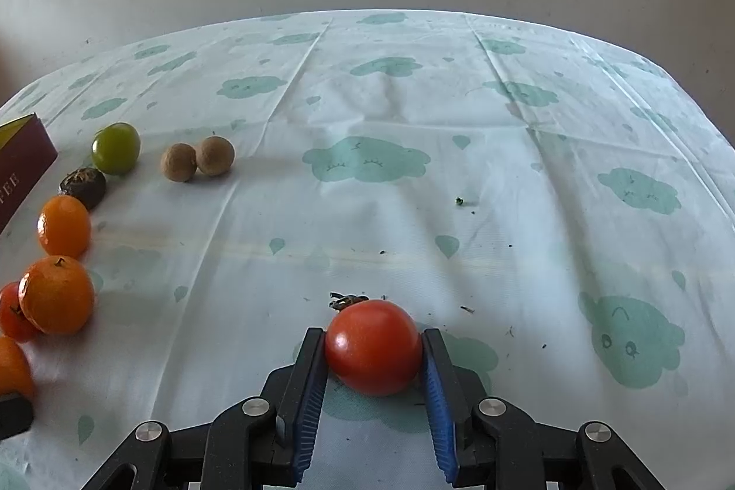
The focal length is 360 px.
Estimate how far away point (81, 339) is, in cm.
12.3
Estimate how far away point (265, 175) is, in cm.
19.0
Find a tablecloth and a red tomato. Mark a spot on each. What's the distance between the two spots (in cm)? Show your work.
Tablecloth: pixel (428, 112), depth ≈ 23.1 cm
Red tomato: pixel (372, 346), depth ≈ 9.9 cm
Gap in the image plane ≈ 12.5 cm
Depth gap = 23.1 - 9.9 = 13.2 cm
Distance = sqrt(gap in the image plane^2 + depth gap^2) = sqrt(12.5^2 + 13.2^2) = 18.2 cm
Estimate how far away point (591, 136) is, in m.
0.218
